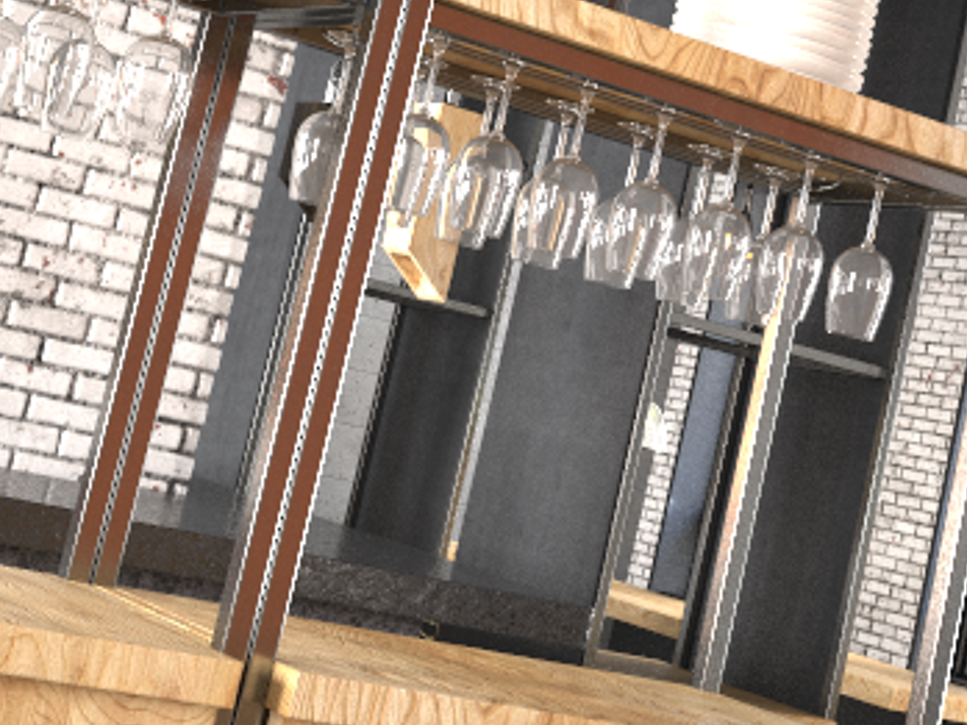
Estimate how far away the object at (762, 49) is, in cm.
415.3
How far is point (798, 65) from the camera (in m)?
4.126
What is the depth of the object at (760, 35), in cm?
415.7
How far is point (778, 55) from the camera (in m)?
4.131
